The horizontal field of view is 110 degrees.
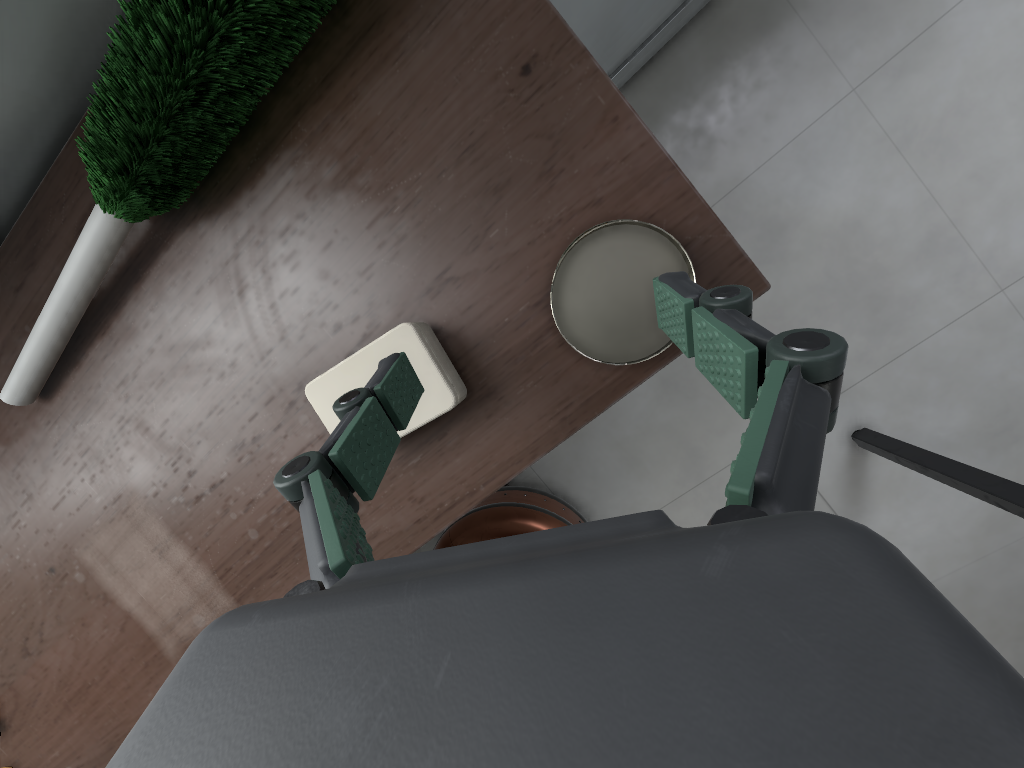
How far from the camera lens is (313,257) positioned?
26.8 centimetres

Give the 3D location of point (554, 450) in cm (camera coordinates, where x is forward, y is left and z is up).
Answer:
(110.3, -12.9, -20.2)

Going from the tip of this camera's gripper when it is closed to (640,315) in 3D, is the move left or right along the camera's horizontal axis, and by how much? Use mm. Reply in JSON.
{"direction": "right", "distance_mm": 70}

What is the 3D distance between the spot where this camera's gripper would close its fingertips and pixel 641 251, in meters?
0.10

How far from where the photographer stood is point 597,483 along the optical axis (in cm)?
110.2

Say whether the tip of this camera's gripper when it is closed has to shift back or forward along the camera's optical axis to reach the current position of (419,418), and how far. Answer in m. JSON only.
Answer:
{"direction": "forward", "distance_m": 0.075}

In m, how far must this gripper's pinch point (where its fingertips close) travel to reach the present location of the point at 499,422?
0.11

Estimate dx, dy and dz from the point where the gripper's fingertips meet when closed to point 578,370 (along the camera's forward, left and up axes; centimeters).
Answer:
(8.6, -3.9, -0.8)

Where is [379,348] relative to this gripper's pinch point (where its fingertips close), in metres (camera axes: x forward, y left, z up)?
(0.070, 0.095, 0.006)

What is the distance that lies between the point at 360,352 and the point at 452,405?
0.232 feet

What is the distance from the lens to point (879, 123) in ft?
2.79

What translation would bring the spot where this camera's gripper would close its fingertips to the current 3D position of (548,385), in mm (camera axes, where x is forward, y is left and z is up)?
(91, -19, -19)

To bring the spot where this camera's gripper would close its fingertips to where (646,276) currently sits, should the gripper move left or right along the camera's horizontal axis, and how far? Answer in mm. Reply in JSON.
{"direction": "right", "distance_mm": 72}

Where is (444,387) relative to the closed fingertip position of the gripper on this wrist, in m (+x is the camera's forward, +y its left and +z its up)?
(0.068, 0.052, -0.020)

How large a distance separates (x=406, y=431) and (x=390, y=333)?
66mm

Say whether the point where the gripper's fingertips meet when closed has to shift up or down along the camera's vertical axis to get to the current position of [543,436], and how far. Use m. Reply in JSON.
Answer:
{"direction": "down", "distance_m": 0.056}

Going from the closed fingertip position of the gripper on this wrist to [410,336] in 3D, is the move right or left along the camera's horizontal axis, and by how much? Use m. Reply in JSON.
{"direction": "left", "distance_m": 0.073}

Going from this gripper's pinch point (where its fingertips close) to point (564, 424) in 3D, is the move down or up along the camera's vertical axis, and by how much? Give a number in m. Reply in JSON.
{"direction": "down", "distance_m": 0.047}

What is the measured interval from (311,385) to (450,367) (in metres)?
0.10

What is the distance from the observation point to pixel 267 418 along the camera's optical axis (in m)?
0.30
